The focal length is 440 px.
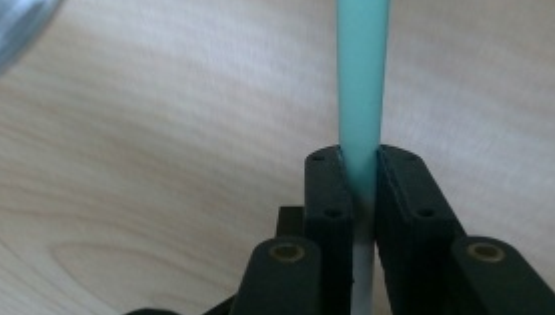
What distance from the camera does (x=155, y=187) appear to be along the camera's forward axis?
0.155m

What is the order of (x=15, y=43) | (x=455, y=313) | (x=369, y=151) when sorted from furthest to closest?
(x=15, y=43), (x=369, y=151), (x=455, y=313)

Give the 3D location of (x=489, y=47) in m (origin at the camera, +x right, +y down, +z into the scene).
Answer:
(0.073, -0.038, 0.142)

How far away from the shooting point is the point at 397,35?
0.146 meters

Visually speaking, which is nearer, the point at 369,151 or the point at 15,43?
the point at 369,151

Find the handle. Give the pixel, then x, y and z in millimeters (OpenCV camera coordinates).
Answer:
[363,35], at (16, -23, 81)

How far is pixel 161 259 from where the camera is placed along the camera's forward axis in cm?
15.3

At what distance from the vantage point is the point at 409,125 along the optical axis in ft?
0.474

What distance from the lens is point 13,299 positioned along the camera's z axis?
0.523ft

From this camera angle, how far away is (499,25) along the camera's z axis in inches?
5.58

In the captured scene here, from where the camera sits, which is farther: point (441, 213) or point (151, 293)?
point (151, 293)

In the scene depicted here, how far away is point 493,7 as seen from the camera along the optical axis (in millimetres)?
142

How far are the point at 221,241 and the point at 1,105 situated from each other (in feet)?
0.304

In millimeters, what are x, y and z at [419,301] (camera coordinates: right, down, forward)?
(25, 26, 75)

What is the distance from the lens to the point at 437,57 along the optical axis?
14.4 centimetres

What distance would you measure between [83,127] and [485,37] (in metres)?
0.143

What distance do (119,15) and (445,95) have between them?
118 mm

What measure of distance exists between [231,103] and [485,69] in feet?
0.289
